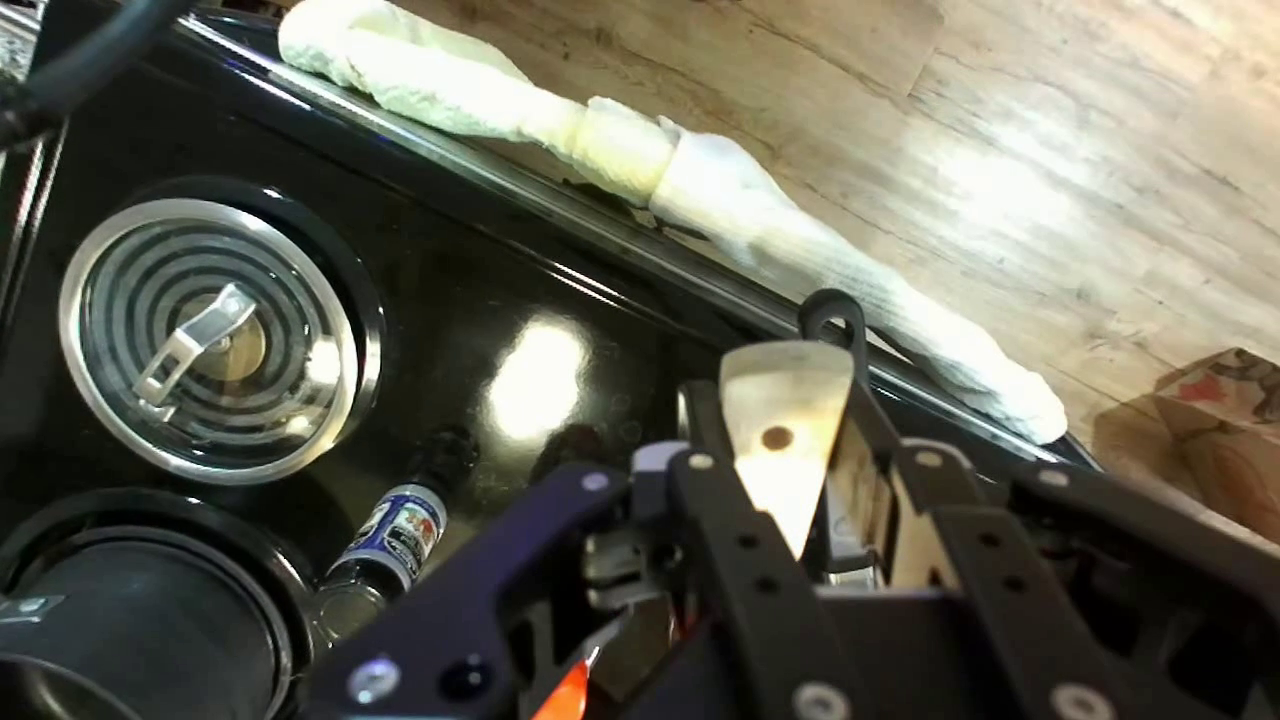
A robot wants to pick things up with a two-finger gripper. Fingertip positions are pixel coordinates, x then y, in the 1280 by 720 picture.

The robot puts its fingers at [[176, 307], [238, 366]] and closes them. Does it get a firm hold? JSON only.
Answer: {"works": true}

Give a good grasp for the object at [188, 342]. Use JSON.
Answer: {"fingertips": [[180, 313], [239, 360]]}

